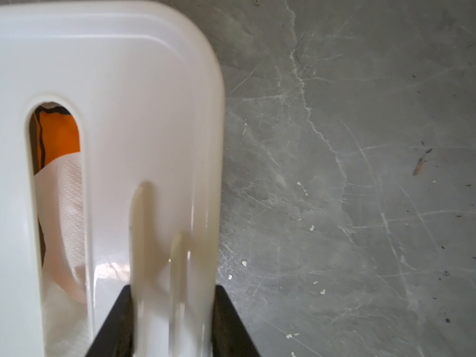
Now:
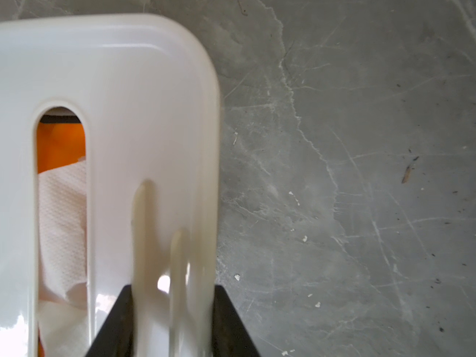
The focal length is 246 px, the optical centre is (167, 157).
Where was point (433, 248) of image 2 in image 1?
[443, 240]
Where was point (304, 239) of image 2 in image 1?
[311, 228]
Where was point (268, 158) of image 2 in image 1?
[277, 149]
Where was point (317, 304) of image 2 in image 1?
[322, 291]
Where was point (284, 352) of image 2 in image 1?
[289, 335]
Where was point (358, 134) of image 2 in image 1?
[369, 126]
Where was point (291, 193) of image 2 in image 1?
[299, 183]
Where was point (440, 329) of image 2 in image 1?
[447, 320]
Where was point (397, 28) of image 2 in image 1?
[415, 17]
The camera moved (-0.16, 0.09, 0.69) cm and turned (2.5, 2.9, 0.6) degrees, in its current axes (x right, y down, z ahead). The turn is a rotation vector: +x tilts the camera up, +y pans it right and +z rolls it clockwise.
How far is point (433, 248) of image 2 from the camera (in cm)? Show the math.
In image 1: (443, 240)
Lens distortion: small, but non-square pixels can throw off triangulation
Estimated depth ≈ 17.3 cm
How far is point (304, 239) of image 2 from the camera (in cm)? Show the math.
In image 1: (311, 228)
Lens distortion: small, but non-square pixels can throw off triangulation
Estimated depth ≈ 18.6 cm
